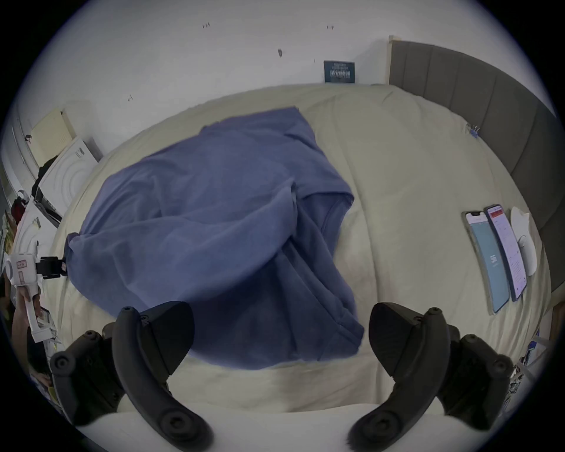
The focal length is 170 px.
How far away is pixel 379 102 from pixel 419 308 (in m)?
0.505

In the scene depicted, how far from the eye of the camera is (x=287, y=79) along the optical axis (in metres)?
0.670

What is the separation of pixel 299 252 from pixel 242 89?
37.92 inches

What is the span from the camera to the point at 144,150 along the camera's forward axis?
385 mm

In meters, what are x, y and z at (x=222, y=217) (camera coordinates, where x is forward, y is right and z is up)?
(0.223, -0.084, 0.012)

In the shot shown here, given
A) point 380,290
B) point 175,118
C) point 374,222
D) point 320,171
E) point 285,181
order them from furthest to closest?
1. point 175,118
2. point 285,181
3. point 320,171
4. point 374,222
5. point 380,290

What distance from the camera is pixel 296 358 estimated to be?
130 millimetres

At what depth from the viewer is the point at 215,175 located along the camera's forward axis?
24.2 cm

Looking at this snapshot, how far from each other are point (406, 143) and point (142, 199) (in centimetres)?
45.8

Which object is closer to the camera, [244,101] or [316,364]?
[316,364]

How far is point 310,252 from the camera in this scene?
0.588ft

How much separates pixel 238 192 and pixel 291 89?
1.756ft

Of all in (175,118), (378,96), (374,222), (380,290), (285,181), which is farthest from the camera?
(175,118)

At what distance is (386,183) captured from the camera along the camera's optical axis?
176mm

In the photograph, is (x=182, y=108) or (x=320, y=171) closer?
(x=320, y=171)

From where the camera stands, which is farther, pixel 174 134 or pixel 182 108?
pixel 182 108

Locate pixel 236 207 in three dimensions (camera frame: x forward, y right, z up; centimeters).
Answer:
(22.8, -6.5, 2.7)

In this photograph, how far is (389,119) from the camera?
0.874ft

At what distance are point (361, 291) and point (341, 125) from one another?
27.9 centimetres

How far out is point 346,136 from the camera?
23.7cm

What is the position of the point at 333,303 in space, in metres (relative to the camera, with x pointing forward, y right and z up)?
(0.145, 0.048, -0.074)

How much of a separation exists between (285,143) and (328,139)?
0.225ft

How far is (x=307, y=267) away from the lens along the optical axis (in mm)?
170
